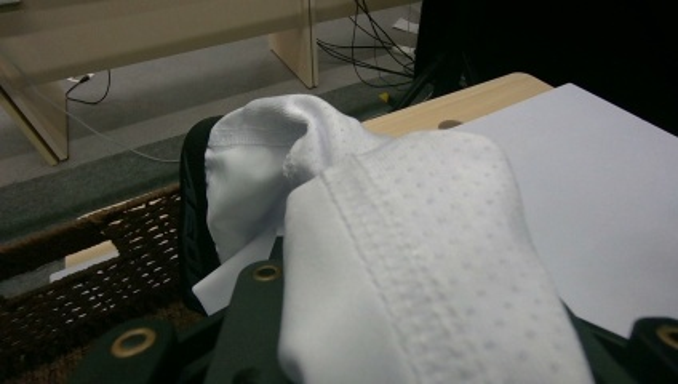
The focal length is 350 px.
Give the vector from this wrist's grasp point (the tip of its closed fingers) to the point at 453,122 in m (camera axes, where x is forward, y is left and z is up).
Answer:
(0.468, -0.182, 0.125)

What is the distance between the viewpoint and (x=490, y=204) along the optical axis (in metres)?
0.07

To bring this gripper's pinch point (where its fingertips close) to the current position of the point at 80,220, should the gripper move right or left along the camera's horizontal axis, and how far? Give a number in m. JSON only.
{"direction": "left", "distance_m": 0.200}

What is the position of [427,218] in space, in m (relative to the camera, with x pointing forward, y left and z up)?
(0.069, -0.018, -0.005)

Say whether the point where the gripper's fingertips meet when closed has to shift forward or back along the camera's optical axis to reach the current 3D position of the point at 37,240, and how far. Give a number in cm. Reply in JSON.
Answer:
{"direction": "forward", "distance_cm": 13.1}

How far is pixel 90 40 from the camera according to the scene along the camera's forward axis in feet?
4.46

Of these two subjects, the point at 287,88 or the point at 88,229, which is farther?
the point at 287,88

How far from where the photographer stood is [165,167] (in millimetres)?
1592

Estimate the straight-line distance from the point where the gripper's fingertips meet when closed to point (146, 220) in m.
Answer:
0.23

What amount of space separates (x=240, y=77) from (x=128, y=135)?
0.74 m

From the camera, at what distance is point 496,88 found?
653 millimetres

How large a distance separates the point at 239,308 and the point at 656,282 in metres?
0.45

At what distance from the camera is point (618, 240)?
389 millimetres

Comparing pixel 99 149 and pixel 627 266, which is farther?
pixel 99 149

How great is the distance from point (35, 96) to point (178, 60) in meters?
0.93

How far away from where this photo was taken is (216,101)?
1965mm

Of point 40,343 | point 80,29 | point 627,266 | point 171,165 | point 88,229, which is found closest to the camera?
point 88,229

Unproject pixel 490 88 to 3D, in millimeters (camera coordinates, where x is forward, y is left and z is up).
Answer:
(654, -285, 196)

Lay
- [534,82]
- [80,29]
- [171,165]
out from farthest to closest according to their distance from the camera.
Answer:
[171,165] > [80,29] > [534,82]

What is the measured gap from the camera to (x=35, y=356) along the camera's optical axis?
0.29m

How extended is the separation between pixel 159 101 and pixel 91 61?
1.896 feet

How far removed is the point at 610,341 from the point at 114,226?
0.30 meters

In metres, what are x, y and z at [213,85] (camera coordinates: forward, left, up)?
(2.099, 0.763, 0.648)

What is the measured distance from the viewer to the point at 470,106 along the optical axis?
2.013 feet

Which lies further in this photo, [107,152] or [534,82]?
[107,152]

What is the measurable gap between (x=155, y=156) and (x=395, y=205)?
1.82 metres

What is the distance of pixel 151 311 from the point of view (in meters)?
0.32
